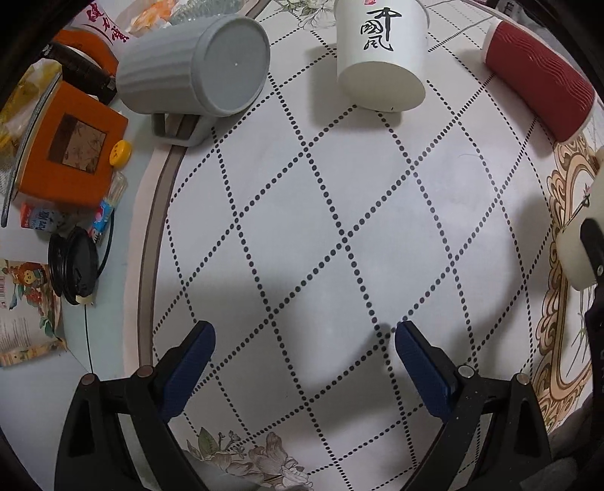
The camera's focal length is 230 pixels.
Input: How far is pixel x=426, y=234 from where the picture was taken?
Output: 12.3 cm.
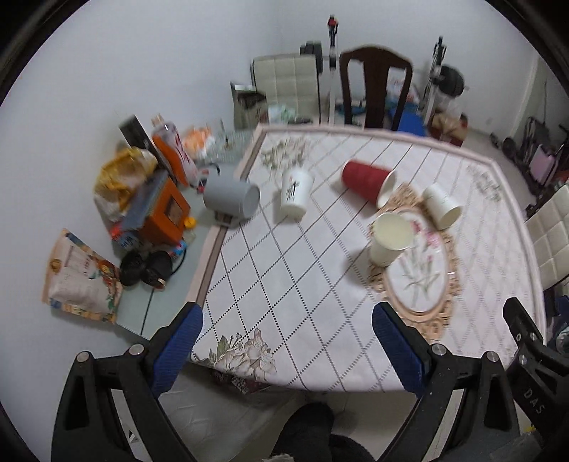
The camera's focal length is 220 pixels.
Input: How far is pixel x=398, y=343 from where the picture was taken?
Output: 8.0 cm.
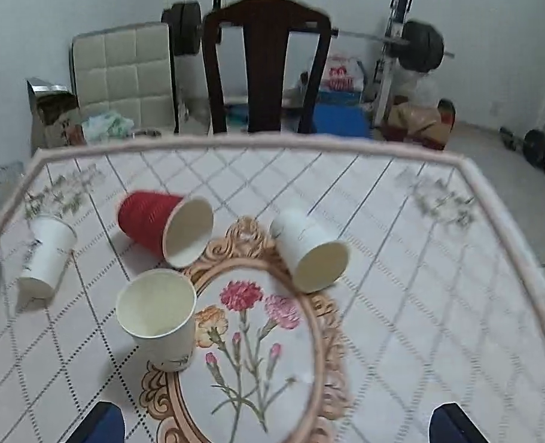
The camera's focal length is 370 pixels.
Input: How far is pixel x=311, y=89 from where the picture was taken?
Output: 129.1 cm.
